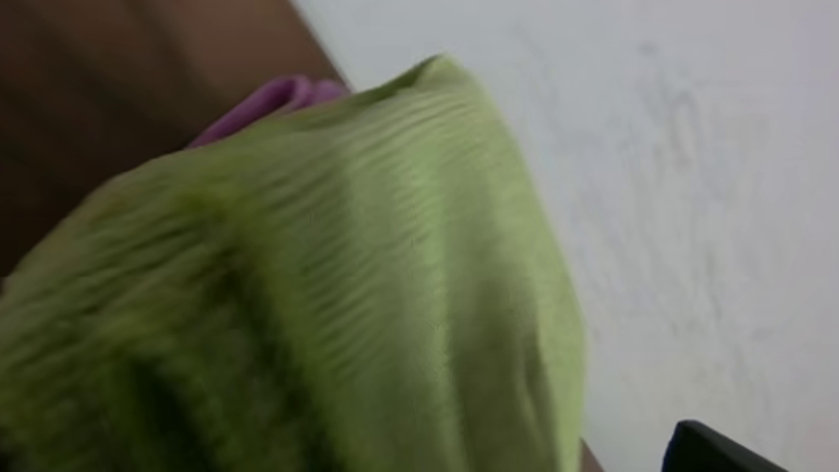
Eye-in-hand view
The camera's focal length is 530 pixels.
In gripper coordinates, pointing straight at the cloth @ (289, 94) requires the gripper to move up.
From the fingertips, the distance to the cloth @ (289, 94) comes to 183 millimetres.
